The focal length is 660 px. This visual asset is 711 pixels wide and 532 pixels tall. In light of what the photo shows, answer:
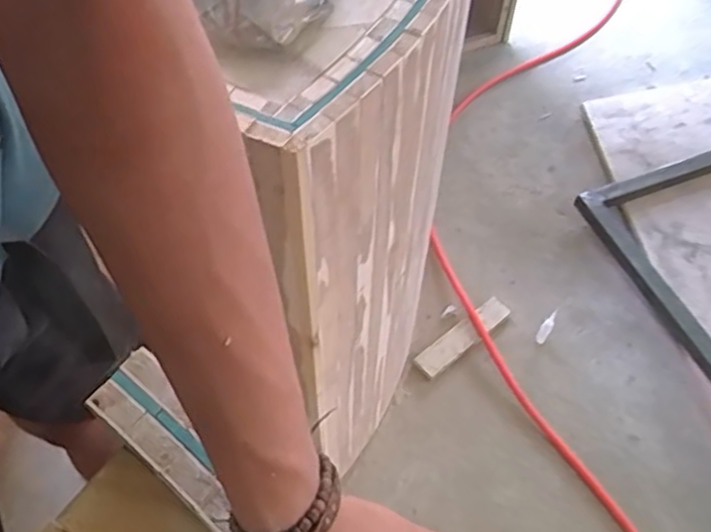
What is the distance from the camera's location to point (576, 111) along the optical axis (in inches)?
68.89

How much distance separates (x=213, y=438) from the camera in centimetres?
26.3

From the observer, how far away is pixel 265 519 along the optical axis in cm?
25.5

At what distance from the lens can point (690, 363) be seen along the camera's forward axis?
1.302m

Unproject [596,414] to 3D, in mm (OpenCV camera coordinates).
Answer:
(461, 284, 1261)

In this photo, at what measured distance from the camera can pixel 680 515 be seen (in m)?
1.173

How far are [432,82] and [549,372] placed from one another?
0.852 metres

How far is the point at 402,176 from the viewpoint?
68.8cm

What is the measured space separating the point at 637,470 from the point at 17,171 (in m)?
1.143

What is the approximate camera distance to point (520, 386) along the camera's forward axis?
1.320m

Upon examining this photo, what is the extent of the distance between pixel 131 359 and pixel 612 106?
63.71 inches

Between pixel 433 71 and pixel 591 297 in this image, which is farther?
pixel 591 297

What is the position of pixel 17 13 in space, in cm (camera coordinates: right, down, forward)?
(-10.5, -7.9, 20.5)

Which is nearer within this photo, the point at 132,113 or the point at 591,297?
the point at 132,113

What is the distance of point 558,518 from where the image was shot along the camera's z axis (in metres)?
1.197

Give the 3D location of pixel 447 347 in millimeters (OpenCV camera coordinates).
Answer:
(192, 171, 1377)

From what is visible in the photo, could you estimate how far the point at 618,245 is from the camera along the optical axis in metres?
1.488

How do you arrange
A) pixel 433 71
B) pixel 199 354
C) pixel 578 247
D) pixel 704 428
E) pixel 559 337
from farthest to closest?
pixel 578 247, pixel 559 337, pixel 704 428, pixel 433 71, pixel 199 354

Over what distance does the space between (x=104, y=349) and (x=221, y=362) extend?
0.377m

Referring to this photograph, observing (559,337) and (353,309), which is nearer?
(353,309)

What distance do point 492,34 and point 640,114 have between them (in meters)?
0.561

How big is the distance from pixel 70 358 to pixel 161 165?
0.419 meters

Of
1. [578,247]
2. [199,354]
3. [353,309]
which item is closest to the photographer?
[199,354]
